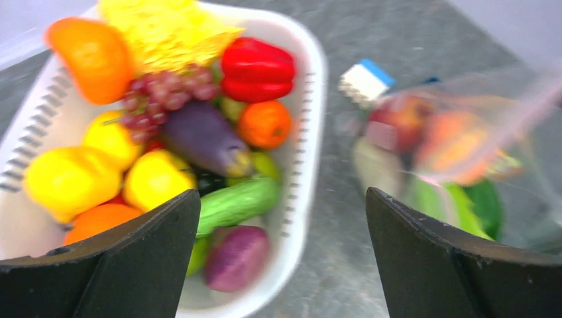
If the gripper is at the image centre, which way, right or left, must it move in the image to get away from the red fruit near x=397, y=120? left
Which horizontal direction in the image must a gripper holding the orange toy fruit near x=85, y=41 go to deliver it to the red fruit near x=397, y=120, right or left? right
